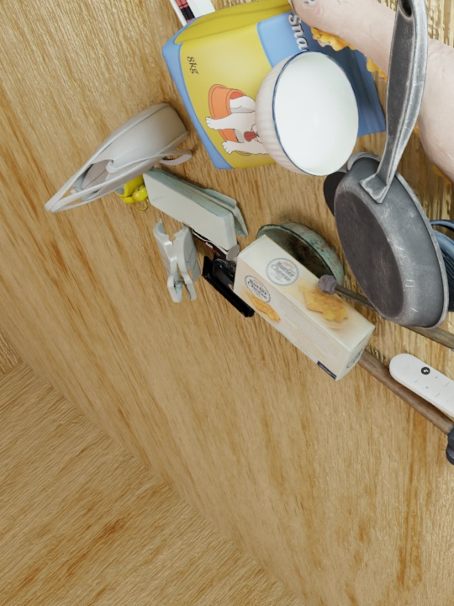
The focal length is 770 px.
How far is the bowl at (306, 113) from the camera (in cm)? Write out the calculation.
Opposite edges: (306, 51), (306, 174)
Real size ≈ 12.2 cm
Size in the image = 174 - 51 = 123 px
Depth = focal length × real size / size in the image = 770 × 12.2 / 123 = 76.4 cm
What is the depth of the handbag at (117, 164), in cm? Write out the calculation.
Opposite edges: (47, 210), (188, 149)
Real size ≈ 22.4 cm
Size in the image = √((188 - 47)² + (210 - 149)²) = 154 px
Depth = focal length × real size / size in the image = 770 × 22.4 / 154 = 112.0 cm
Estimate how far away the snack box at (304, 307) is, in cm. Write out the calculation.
Opposite edges: (238, 255), (360, 359)
Real size ≈ 22.4 cm
Size in the image = √((360 - 238)² + (359 - 255)²) = 160 px
Depth = focal length × real size / size in the image = 770 × 22.4 / 160 = 107.8 cm
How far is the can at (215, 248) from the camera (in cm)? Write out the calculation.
Opposite edges: (189, 228), (240, 247)
Real size ≈ 8.8 cm
Size in the image = √((240 - 189)² + (247 - 228)²) = 54 px
Depth = focal length × real size / size in the image = 770 × 8.8 / 54 = 125.5 cm
